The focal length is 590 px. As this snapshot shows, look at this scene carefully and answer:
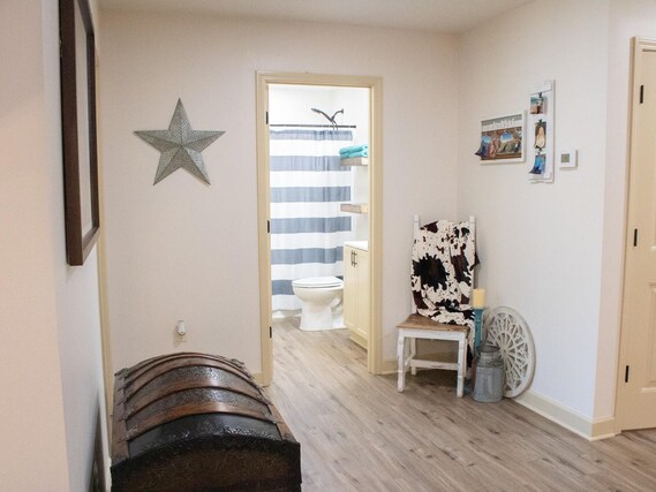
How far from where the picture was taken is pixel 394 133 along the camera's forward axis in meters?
4.27

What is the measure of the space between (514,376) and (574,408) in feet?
1.65

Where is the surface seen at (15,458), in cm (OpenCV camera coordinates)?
(-58, 40, 110)

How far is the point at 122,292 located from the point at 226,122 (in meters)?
1.30

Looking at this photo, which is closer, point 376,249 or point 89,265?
point 89,265

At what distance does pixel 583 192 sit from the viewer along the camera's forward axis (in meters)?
3.17

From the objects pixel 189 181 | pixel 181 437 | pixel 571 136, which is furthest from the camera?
pixel 189 181

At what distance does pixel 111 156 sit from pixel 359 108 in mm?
2750

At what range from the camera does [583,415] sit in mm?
3218

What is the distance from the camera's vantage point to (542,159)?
3.46 meters

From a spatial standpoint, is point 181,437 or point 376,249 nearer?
point 181,437

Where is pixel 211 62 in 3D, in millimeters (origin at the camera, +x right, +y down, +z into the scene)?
(-760, -1197, 3842)

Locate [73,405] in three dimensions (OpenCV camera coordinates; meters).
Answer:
(-0.57, 0.36, 1.33)

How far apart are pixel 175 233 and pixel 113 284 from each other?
51 centimetres

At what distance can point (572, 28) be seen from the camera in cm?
322

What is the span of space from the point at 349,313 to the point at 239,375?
10.5ft

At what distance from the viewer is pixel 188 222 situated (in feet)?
12.8

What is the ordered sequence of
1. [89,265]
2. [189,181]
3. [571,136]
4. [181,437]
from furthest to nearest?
[189,181], [571,136], [89,265], [181,437]

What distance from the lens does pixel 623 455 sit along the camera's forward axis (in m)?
2.96

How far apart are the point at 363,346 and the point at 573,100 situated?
2.62 metres

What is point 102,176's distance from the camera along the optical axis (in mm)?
3665

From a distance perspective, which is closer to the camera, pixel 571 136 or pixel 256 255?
pixel 571 136

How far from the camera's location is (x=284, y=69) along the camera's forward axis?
3.97 m
